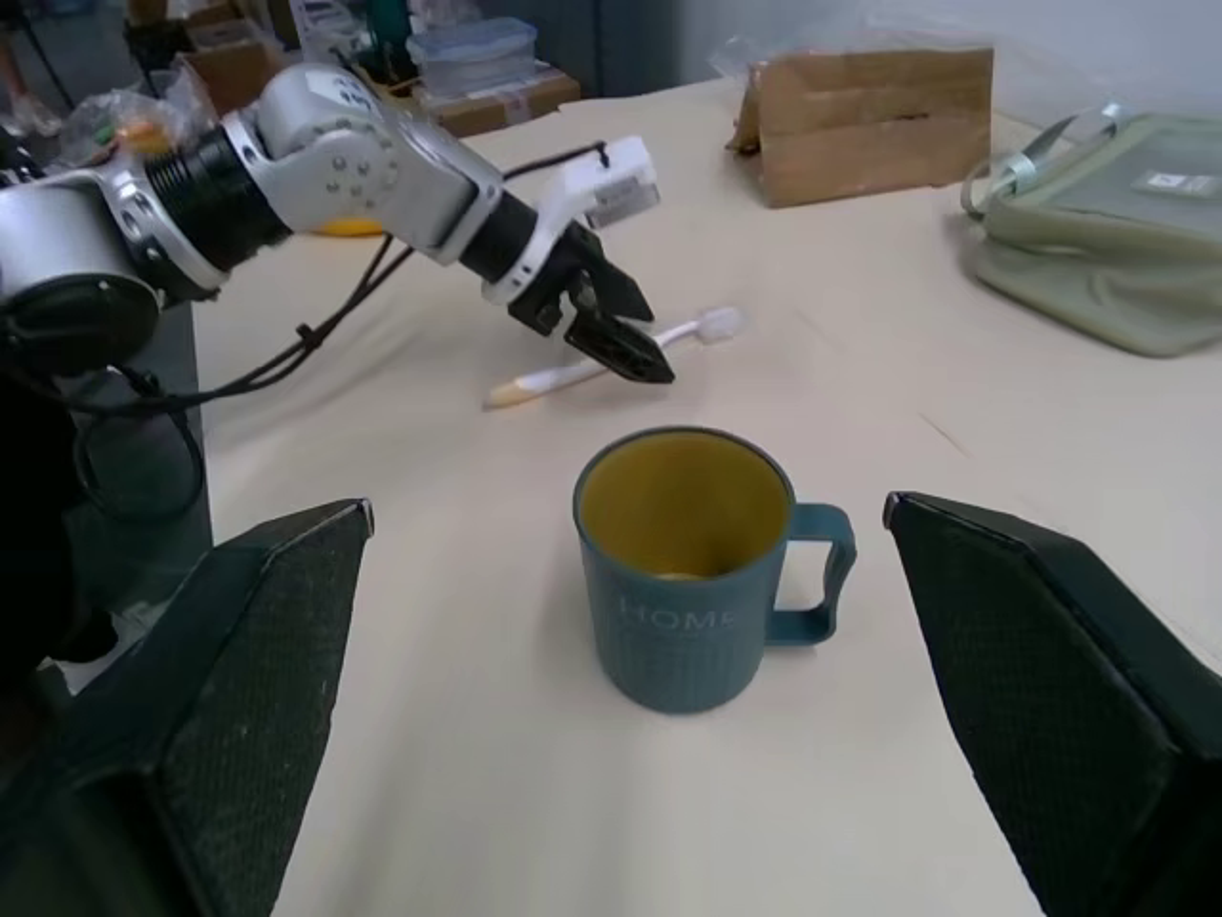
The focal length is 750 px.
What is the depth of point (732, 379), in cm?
46.7
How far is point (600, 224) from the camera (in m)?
0.406
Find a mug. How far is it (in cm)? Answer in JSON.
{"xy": [690, 516], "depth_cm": 31.1}
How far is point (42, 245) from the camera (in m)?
0.308
